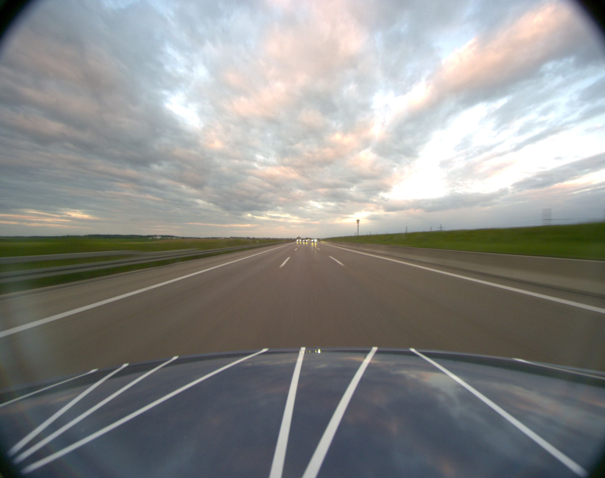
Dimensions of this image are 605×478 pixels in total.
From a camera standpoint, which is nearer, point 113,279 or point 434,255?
point 113,279

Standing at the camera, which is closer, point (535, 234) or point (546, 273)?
point (546, 273)

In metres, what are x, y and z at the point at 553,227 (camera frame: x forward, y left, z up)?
(27.56, -32.43, 1.78)

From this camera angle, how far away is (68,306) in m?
5.69

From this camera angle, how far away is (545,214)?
4458 cm

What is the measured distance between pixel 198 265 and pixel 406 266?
1304 cm

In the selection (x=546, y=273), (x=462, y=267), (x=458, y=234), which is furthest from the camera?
(x=458, y=234)

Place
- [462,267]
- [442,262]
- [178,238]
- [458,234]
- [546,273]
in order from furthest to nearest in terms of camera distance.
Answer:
[458,234], [178,238], [442,262], [462,267], [546,273]

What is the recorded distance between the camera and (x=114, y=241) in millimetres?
14840

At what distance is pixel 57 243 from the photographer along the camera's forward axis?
11.0 m

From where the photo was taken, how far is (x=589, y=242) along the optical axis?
72.5 feet

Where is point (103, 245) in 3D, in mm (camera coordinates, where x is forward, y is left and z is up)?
(13240, 12441, -279)

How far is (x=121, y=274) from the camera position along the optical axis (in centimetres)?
1057

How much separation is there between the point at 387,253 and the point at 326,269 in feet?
28.4

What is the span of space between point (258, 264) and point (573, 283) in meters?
13.7

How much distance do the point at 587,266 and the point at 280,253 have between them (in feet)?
70.6

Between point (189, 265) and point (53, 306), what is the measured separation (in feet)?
29.7

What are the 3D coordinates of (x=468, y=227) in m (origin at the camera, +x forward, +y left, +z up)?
(43.71, -33.85, 2.83)

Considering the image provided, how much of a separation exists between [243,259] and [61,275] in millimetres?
11196

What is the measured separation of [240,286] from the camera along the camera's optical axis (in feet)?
25.4

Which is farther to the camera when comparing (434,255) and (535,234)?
(535,234)

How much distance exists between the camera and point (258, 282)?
8350 mm

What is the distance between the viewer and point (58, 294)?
714 centimetres
